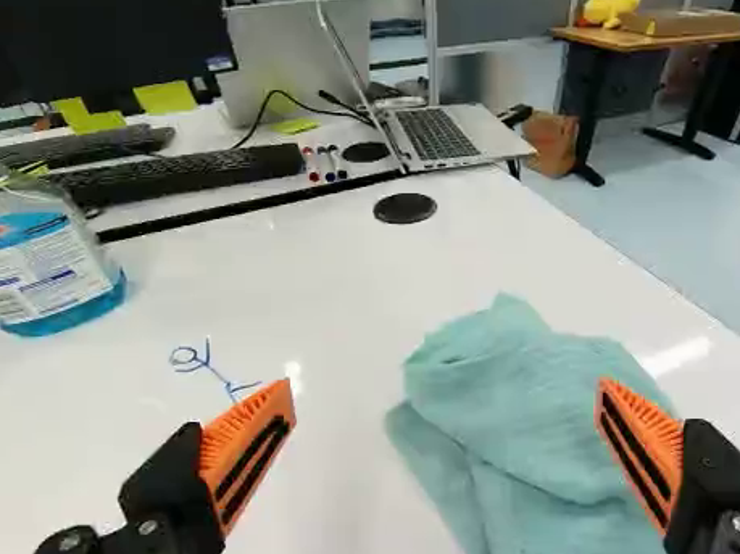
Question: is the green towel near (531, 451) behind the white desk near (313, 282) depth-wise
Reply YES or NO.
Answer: NO

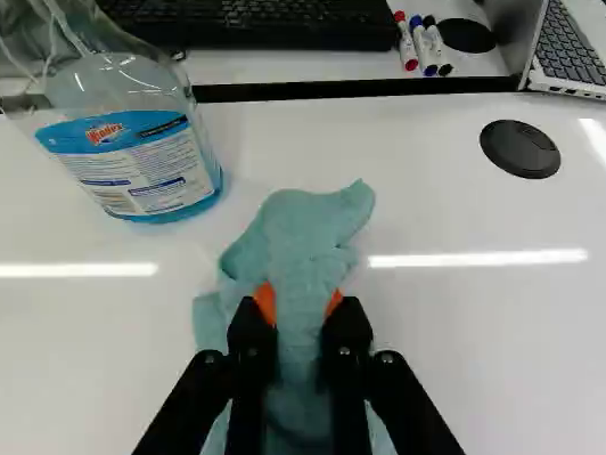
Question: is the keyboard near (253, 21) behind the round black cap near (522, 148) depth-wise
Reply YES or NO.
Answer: YES

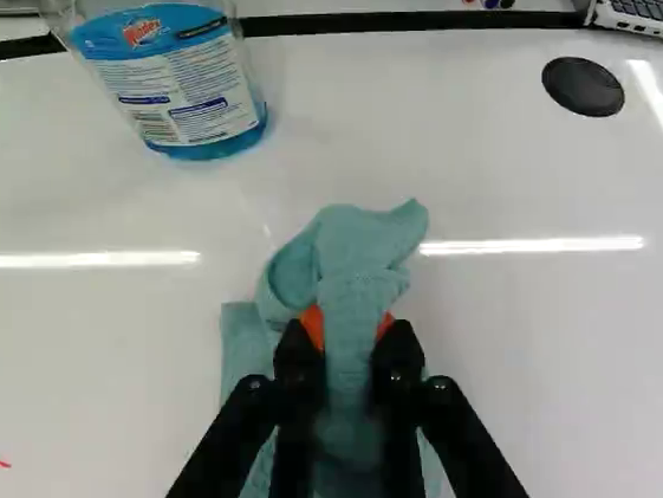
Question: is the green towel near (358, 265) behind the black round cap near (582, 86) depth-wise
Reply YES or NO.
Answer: NO

